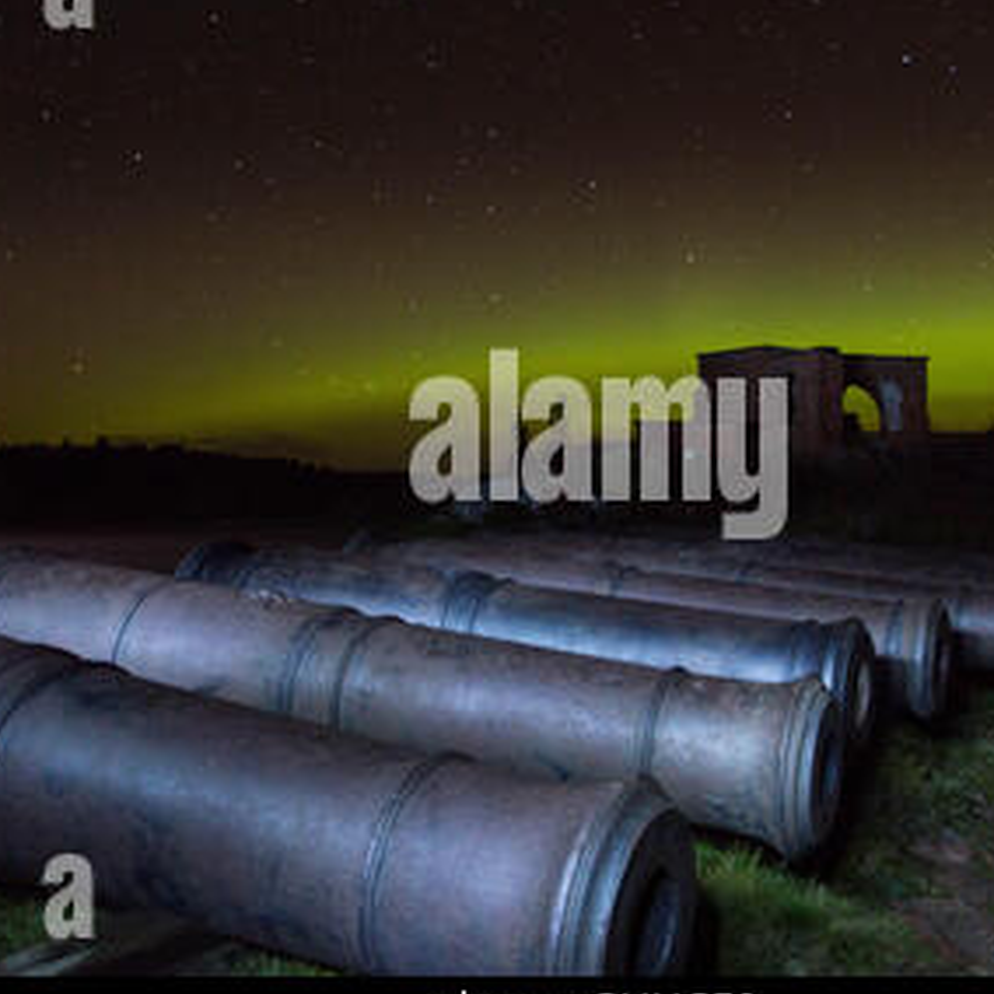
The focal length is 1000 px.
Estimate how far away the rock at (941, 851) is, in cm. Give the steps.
Edge pixels: (910, 849), (972, 849)
Real size ≈ 32.4 cm
Size in pixels = 972 - 910 = 62 px
Distance from the camera = focal length × real size / size in pixels = 1000 × 32.4 / 62 = 522.6 cm
